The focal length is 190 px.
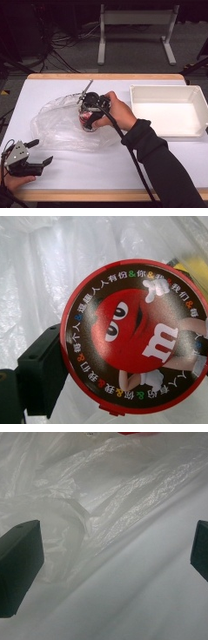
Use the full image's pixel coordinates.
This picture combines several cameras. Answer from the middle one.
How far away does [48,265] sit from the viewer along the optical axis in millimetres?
205

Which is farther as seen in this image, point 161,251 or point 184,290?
point 161,251

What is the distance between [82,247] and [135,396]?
0.18 metres

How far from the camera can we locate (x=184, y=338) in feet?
0.24

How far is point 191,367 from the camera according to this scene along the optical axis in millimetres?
73

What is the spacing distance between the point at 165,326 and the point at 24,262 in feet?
0.60

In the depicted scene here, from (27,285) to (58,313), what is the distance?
0.04 m

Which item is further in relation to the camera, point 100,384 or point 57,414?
point 57,414

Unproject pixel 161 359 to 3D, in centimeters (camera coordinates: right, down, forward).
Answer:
(2.3, 1.6, 7.5)

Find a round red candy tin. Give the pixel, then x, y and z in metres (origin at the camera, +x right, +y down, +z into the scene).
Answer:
(137, 334), at (0.014, 0.006, 0.076)

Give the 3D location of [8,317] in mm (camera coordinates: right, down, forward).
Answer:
(-97, -3, 200)

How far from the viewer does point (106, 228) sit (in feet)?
0.69

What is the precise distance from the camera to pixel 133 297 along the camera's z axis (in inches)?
3.02

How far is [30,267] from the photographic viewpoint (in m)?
0.20

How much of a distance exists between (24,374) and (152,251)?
19.0 cm

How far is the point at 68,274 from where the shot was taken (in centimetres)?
20.4

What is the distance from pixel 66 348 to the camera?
3.12 inches
